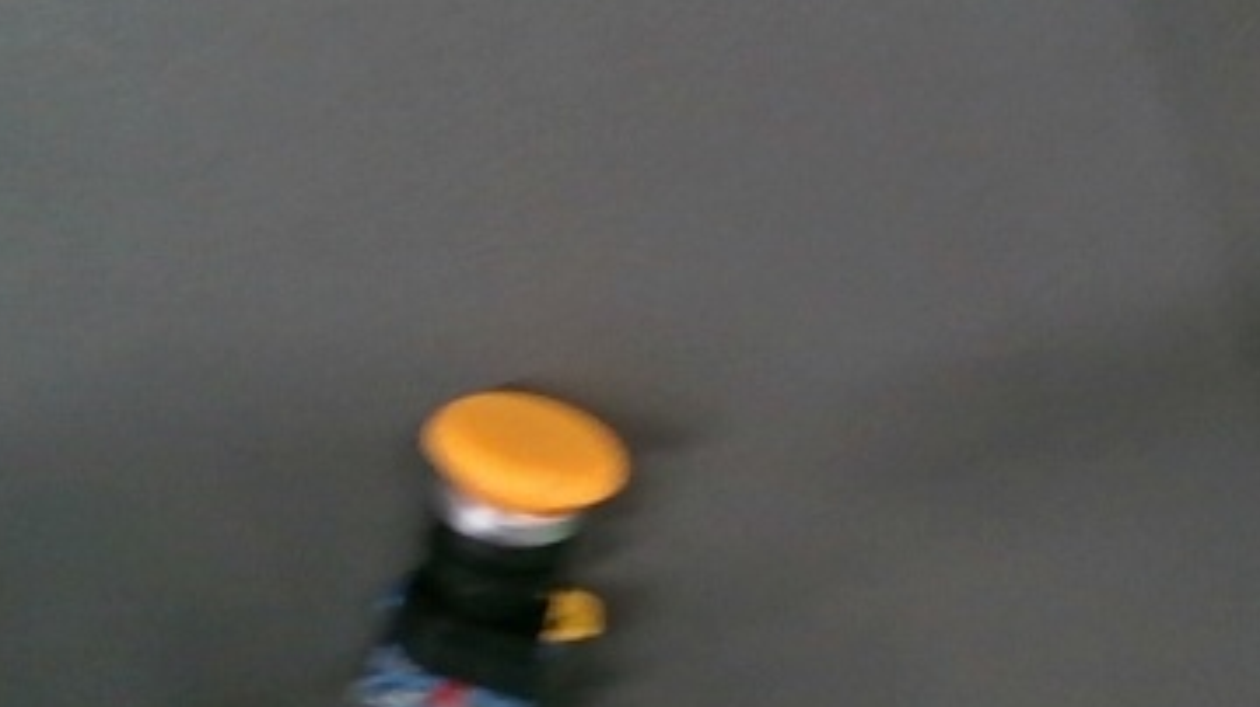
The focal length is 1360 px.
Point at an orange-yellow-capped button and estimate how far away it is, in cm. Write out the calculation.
Location: (537, 456)
Edge pixels: (421, 432), (627, 474)
Size in pixels = √((627 − 421)² + (474 − 432)²) = 210 px
Physical size ≈ 4.2 cm
Distance from the camera = focal length × physical size ÷ size in pixels = 1360 × 4.2 ÷ 210 = 27.2 cm
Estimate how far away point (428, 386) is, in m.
0.291
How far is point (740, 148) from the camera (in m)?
0.278
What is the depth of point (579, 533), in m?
0.301
